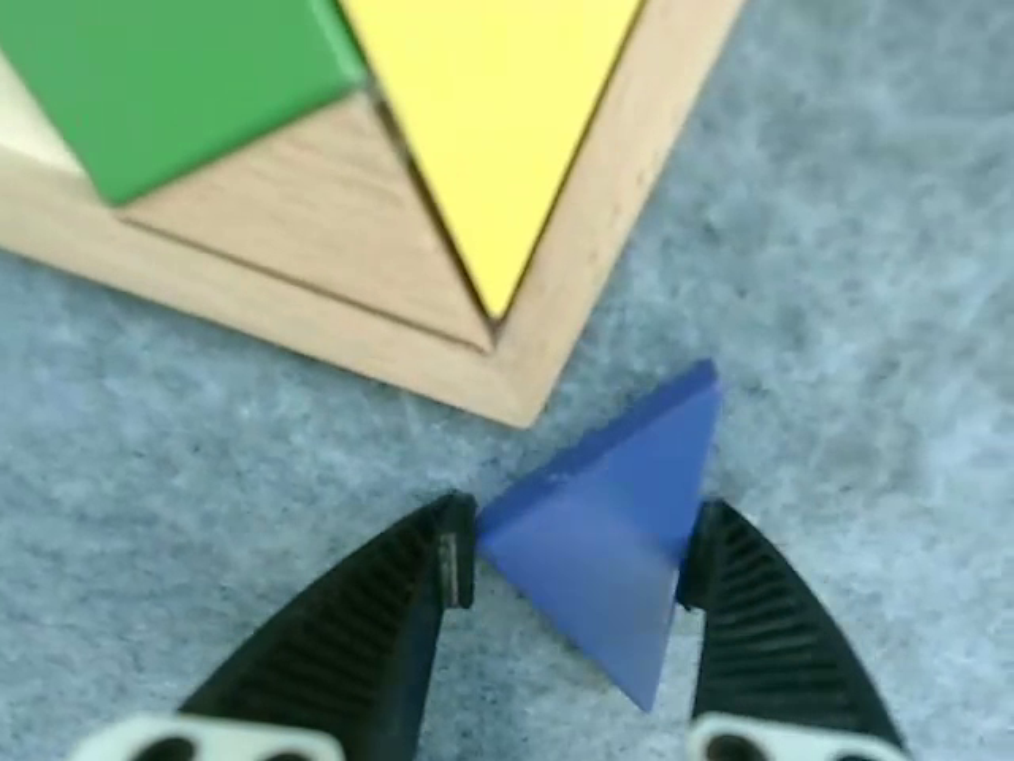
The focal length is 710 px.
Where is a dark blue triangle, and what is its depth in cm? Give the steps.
Pixel: (610, 525)
Endpoints: (502, 494), (690, 538)
Apparent size = √((690 - 502)² + (538 - 494)²) = 193 px
True size ≈ 3.0 cm
Depth = focal length · true size / apparent size = 710 · 3.0 / 193 = 11.0 cm
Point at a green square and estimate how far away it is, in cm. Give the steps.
Pixel: (176, 72)
Endpoints: (38, 102), (330, 102)
Apparent size = 330 - 38 = 292 px
True size ≈ 3.3 cm
Depth = focal length · true size / apparent size = 710 · 3.3 / 292 = 8.0 cm
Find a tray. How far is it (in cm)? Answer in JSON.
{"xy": [590, 303], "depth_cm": 9.3}
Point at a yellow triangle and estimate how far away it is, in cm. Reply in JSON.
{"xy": [493, 111], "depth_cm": 8.0}
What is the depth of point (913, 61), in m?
0.086
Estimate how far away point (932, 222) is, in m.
0.095
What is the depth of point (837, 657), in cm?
8.5
